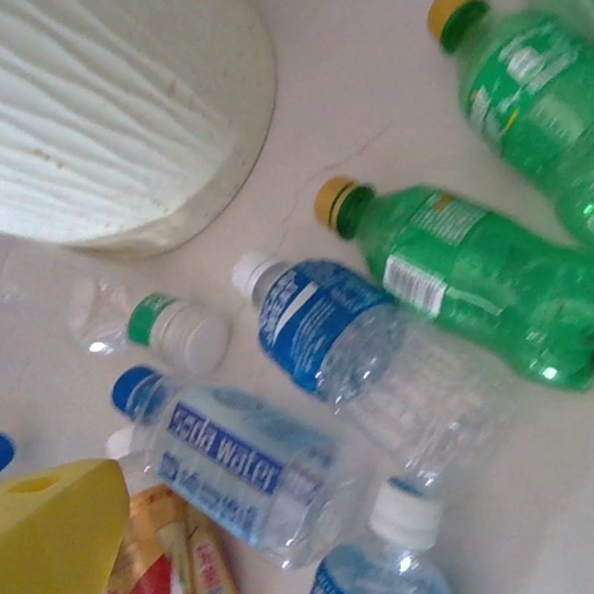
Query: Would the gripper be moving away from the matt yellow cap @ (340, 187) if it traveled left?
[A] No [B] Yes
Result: A
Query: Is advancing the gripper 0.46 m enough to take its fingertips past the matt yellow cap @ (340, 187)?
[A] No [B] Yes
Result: B
